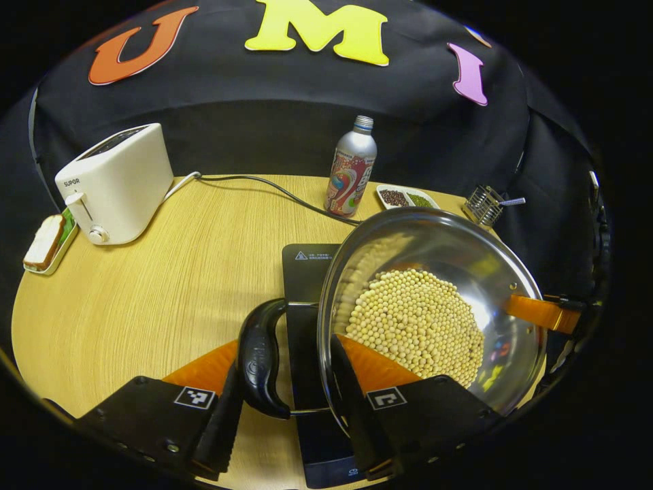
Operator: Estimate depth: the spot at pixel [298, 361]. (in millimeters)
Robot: Judging by eye, the spot at pixel [298, 361] is 136mm from the camera.
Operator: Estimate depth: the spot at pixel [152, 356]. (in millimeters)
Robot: Judging by eye, the spot at pixel [152, 356] is 143mm from the camera.
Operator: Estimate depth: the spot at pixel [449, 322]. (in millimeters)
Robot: Judging by eye, the spot at pixel [449, 322] is 191mm from the camera.
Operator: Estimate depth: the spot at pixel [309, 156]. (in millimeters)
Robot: Judging by eye, the spot at pixel [309, 156] is 464mm from the camera.
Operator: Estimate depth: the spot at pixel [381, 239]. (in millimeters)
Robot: Judging by eye, the spot at pixel [381, 239] is 190mm from the camera.
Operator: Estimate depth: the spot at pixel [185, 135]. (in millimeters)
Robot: Judging by eye, the spot at pixel [185, 135] is 347mm from the camera.
